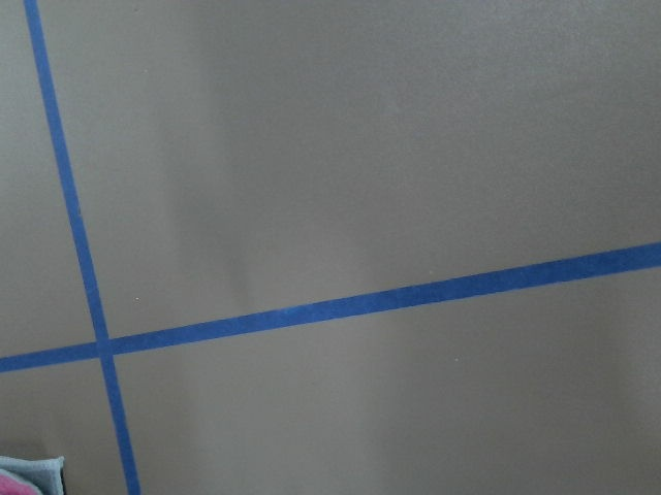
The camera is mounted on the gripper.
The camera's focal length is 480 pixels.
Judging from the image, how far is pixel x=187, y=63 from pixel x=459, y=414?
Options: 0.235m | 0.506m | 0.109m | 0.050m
0.235m

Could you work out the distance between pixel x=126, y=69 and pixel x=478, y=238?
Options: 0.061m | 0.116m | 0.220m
0.220m

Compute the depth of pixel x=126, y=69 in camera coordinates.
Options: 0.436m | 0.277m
0.277m

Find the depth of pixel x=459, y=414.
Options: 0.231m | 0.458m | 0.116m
0.231m

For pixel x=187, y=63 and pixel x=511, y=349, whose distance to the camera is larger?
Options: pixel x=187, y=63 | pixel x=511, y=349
pixel x=187, y=63

